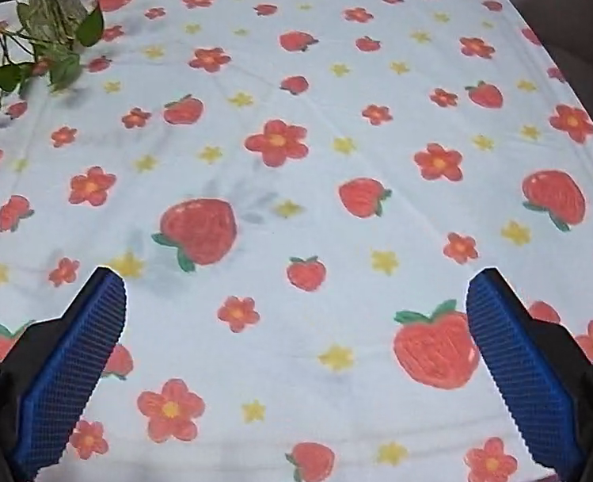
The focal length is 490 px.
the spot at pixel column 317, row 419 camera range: 14.5 inches
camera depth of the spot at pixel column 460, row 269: 17.2 inches
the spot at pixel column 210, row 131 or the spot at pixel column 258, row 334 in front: the spot at pixel column 258, row 334
